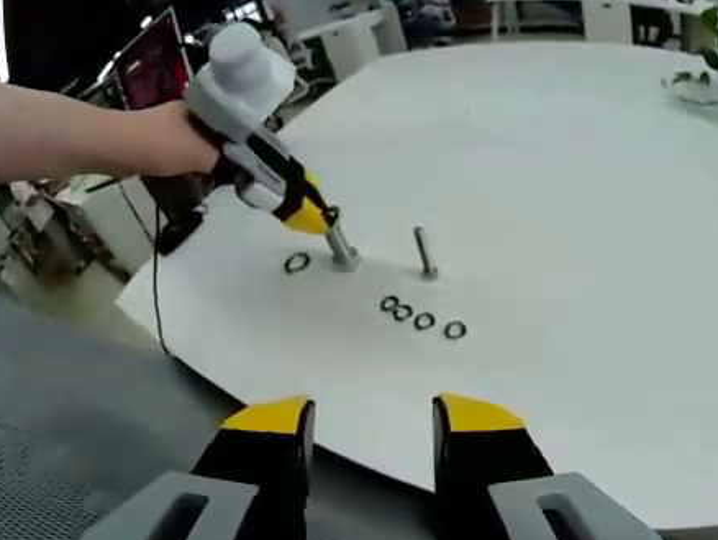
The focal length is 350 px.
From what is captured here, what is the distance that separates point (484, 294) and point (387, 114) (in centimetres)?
51.1

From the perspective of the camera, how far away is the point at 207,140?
0.238 metres

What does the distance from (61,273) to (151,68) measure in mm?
4065

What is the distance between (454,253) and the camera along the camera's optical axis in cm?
34.9

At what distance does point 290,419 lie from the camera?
95 millimetres

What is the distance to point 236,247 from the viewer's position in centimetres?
50.2

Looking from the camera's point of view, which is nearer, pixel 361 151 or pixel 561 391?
pixel 561 391

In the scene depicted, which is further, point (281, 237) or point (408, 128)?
point (408, 128)

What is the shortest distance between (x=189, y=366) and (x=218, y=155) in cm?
25.5

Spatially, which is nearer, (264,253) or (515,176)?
(515,176)

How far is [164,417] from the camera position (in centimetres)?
32.0

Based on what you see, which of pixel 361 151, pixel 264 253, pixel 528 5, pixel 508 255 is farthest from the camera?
pixel 528 5

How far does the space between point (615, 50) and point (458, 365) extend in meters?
1.028

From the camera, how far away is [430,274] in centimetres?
34.1

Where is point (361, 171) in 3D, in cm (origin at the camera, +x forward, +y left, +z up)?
(53.3, -0.4, 15.5)

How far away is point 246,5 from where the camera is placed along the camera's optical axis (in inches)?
158.45

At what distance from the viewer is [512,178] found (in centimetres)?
40.2

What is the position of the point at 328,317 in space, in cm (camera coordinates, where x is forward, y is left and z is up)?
(34.9, 3.0, -4.8)

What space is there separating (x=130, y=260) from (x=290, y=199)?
2.070 metres

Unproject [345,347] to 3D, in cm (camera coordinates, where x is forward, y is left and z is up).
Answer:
(31.6, 1.3, -7.1)

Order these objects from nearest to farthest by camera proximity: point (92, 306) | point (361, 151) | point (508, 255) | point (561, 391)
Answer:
point (561, 391) → point (508, 255) → point (361, 151) → point (92, 306)

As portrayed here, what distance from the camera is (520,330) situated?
26.6 cm

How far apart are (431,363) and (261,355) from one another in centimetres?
17.3
